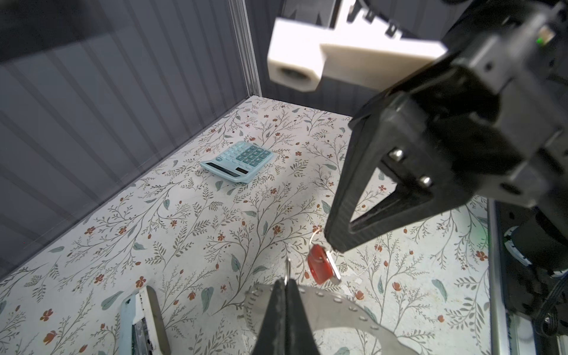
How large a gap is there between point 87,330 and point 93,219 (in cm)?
23.0

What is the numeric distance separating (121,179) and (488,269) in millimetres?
770

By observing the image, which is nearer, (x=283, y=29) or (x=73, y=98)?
(x=283, y=29)

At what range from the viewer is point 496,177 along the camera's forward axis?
0.087 m

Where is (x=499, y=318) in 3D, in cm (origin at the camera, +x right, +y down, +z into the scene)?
(28.0, 17.1, 25.8)

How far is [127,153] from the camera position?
0.509 meters

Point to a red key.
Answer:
[321,265]

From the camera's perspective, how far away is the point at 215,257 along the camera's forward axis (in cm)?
35.4

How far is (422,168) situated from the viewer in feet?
0.353

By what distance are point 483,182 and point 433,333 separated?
0.262m

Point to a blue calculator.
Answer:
(238, 160)

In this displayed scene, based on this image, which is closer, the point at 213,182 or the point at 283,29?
the point at 283,29

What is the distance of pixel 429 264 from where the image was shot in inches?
12.21

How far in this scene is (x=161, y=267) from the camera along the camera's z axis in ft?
1.153

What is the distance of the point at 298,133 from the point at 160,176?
0.381 metres

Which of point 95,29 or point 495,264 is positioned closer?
point 495,264

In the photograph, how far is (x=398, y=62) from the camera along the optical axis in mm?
104

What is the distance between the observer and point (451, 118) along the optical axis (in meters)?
0.090

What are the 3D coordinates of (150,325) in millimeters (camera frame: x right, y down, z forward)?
(-182, 187, 270)
